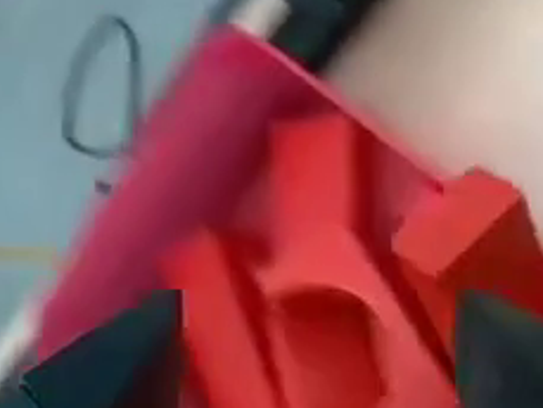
pixel [29, 1] or pixel [461, 22] in front ... Pixel [461, 22]
pixel [409, 91] depth value ... 258 mm
pixel [321, 20] distance to camera ... 257 mm
